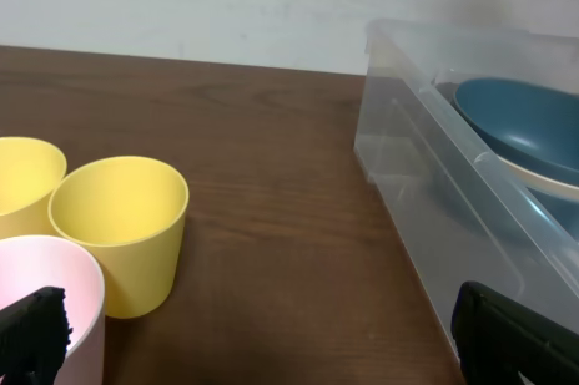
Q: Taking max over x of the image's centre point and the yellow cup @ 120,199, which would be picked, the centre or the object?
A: The centre
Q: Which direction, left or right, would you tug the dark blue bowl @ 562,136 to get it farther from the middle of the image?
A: Right
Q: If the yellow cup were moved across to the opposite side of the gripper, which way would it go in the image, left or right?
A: Right
